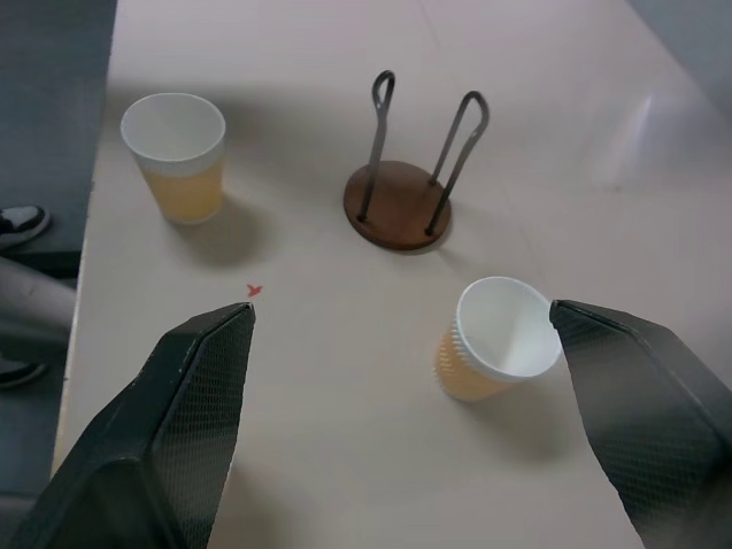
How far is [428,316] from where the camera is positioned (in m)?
0.377

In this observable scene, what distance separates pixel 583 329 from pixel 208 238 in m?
0.336

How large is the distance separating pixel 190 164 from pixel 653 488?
1.042ft

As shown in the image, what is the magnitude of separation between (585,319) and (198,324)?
0.075 m

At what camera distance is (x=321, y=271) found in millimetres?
379

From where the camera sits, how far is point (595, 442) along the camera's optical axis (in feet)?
0.279

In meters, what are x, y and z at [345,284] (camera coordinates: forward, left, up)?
(0.378, 0.017, -0.008)

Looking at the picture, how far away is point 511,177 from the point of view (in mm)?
475

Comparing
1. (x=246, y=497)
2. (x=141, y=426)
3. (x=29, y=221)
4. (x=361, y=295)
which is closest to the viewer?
(x=141, y=426)

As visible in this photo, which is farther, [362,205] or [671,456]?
[362,205]

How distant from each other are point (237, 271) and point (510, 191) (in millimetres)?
283

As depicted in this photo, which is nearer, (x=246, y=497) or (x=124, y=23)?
(x=246, y=497)

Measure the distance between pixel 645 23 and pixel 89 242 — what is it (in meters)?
0.843

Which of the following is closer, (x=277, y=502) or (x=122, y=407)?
(x=122, y=407)

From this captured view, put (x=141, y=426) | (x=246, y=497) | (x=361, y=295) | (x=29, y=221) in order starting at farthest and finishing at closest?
(x=29, y=221), (x=361, y=295), (x=246, y=497), (x=141, y=426)

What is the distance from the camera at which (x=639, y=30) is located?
0.698 metres

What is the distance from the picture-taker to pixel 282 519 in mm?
283

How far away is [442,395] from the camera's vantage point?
34.4cm

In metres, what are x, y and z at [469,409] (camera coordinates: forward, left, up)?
(0.342, -0.078, -0.102)

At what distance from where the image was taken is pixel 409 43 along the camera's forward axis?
22.34 inches

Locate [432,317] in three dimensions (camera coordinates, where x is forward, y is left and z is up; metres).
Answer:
(0.377, -0.055, -0.036)

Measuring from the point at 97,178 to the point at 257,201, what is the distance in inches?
5.43

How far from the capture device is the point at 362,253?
1.300 ft
